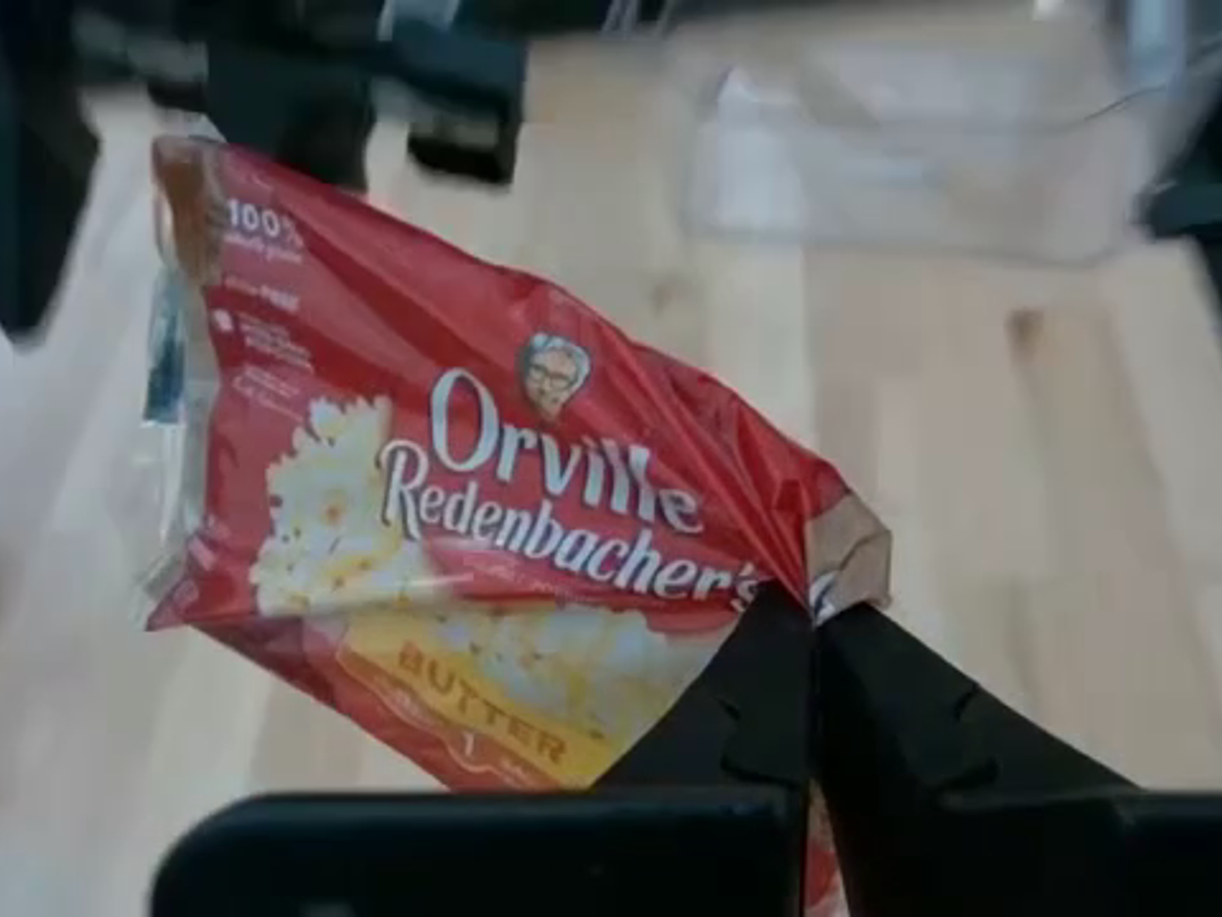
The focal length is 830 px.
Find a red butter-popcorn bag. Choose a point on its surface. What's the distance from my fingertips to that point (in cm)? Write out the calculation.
Where the fingertips would meet: pixel (801, 611), depth: about 11.0 cm
Red butter-popcorn bag: pixel (490, 520), depth: about 12.3 cm
Forward = object depth - fingertip depth = 12.3 - 11.0 = 1.3 cm
Right of the fingertips: about -4.5 cm
Down from the fingertips: about -1.1 cm
Total distance = sqrt(forward^2 + right^2 + down^2) = sqrt(1.3^2 + (-4.5)^2 + (-1.1)^2) = 4.8 cm
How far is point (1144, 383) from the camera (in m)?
0.361
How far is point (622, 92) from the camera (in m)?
0.492
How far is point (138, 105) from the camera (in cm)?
54.3
